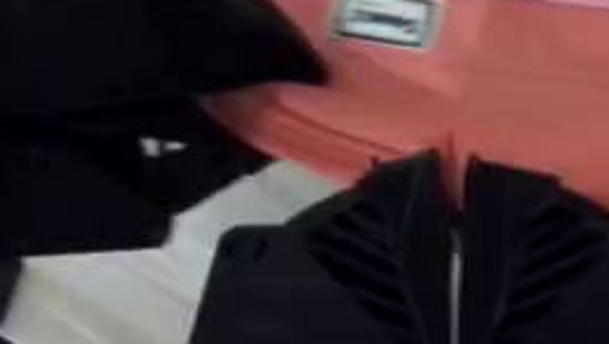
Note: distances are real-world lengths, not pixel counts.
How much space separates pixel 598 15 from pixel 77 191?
16.0 centimetres

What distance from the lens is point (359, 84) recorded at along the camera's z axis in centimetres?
26.5

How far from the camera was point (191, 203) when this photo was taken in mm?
272

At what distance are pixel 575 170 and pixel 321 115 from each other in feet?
0.25

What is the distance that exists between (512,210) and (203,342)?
2.54 inches

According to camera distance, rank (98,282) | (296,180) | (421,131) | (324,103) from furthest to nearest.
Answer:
(98,282) → (296,180) → (324,103) → (421,131)

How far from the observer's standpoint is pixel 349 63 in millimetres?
272

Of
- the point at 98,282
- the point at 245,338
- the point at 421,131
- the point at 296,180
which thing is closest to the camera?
the point at 245,338

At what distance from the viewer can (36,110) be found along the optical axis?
225 millimetres

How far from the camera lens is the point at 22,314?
50.9 cm

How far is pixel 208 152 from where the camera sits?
27.0 centimetres

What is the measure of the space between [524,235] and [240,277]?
0.178 ft

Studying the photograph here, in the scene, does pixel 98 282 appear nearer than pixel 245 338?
No

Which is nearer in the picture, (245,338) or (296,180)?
(245,338)

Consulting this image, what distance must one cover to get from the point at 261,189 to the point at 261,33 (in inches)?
6.21

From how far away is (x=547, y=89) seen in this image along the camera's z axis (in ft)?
0.80

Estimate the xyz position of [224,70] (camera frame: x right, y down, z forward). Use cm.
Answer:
(-2.2, -2.8, 24.3)

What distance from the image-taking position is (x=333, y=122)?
0.808 feet

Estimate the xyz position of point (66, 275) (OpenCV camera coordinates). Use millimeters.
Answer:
(-122, 53, 477)

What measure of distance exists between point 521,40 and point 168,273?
0.814 feet

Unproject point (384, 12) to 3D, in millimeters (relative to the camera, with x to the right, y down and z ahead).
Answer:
(26, -52, 277)

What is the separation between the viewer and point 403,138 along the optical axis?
0.23 m
